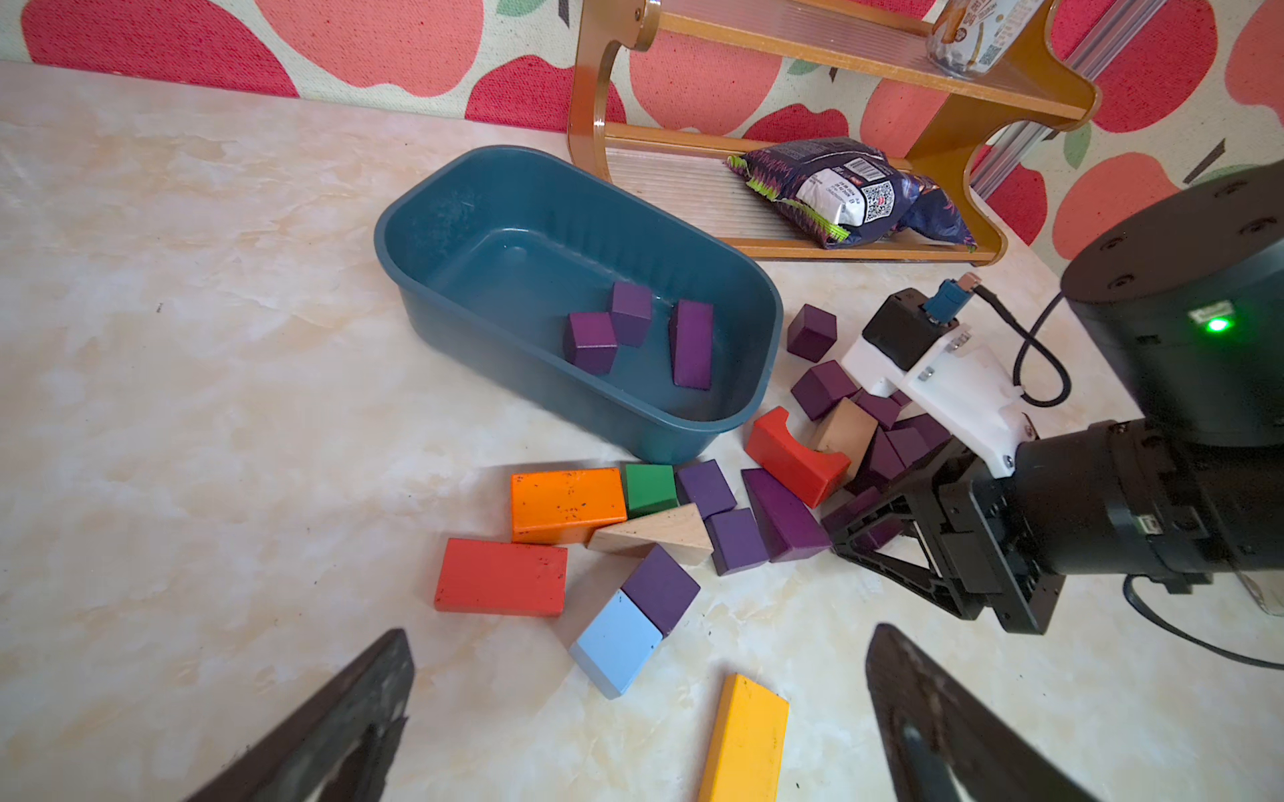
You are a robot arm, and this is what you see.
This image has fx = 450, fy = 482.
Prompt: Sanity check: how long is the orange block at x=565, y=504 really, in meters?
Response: 0.058 meters

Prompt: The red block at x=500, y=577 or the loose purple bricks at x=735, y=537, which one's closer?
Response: The red block

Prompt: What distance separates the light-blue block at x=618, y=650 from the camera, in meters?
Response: 0.201 meters

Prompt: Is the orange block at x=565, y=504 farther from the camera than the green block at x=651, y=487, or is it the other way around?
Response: The green block

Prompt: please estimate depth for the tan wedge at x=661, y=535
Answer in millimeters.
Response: 236 millimeters

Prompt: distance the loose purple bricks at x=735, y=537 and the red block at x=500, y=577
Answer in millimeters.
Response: 132 millimeters

